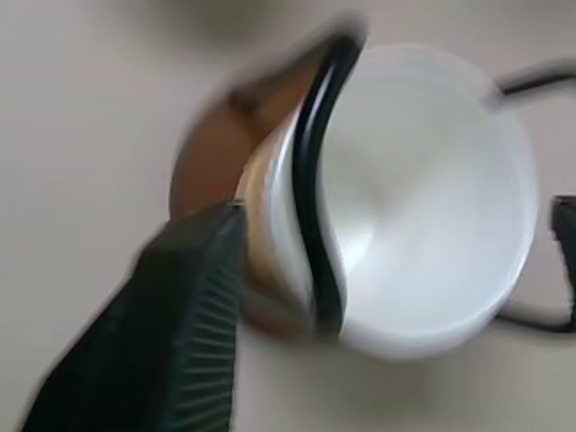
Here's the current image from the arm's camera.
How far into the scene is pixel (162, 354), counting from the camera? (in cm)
About 6.9 centimetres.
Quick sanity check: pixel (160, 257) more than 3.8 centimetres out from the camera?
Yep.
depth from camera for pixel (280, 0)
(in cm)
About 25.4 centimetres.
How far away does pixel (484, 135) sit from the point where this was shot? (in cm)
About 18.6 centimetres.
